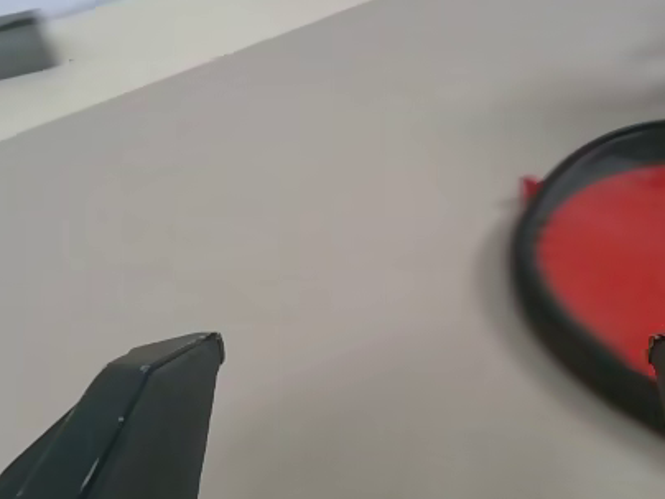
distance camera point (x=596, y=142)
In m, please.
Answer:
About 0.280 m.
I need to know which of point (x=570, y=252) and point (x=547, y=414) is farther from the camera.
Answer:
Point (x=570, y=252) is the farther one.
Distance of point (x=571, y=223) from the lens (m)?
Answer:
Estimated at 0.255 m.
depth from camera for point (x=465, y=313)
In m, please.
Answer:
The depth is 0.234 m.
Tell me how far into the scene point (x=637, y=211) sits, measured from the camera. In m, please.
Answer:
The depth is 0.257 m.
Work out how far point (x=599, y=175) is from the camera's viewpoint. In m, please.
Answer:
It's 0.276 m away.
